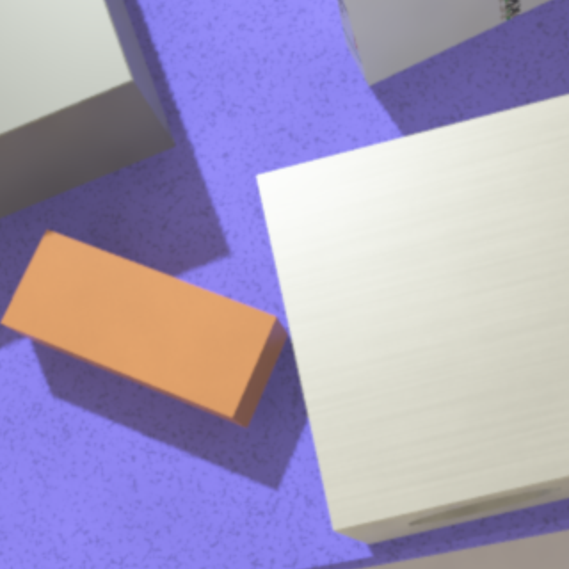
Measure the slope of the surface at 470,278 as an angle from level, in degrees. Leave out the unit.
0
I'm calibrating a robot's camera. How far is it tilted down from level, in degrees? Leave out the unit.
70
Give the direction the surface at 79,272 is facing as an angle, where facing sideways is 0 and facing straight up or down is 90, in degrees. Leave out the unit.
90
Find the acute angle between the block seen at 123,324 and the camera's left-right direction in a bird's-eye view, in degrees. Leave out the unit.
24
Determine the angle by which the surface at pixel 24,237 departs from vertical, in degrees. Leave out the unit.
90
